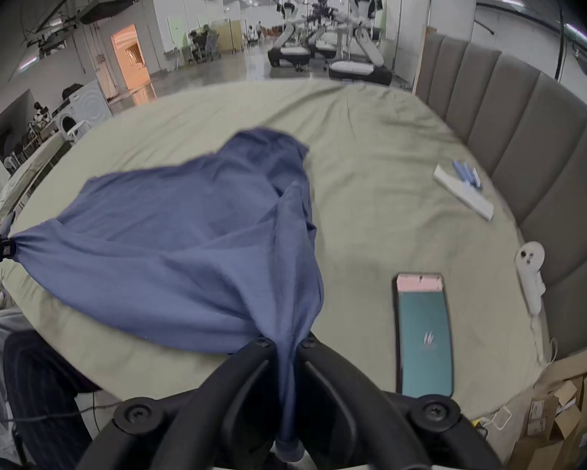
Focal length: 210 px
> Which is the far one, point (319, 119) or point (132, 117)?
Point (132, 117).
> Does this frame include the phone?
Yes.
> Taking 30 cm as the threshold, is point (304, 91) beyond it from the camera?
Yes.
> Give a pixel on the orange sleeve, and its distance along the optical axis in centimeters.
Not in view.
